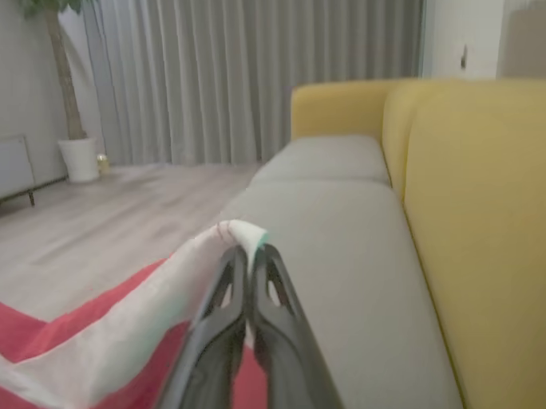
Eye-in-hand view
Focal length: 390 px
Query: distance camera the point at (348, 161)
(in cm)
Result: 177.6 centimetres
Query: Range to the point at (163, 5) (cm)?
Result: 355.4 centimetres
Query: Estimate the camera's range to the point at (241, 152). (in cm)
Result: 377.6 centimetres
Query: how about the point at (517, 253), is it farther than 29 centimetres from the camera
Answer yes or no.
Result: yes
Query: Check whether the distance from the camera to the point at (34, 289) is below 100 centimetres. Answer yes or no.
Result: no
